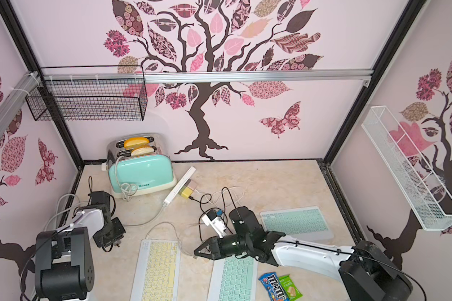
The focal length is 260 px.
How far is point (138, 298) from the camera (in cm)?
84.3
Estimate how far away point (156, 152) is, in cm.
103.8
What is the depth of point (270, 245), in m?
0.638
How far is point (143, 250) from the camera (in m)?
0.945
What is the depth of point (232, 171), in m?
1.205
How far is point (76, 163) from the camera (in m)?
1.241
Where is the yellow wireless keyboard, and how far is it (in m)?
(155, 285), 0.870 m
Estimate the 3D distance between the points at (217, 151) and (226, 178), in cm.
14.9
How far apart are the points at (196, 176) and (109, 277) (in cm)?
54.6
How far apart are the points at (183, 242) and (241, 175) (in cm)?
42.6
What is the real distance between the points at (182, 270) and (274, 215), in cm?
42.8
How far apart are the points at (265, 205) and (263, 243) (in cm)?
44.1
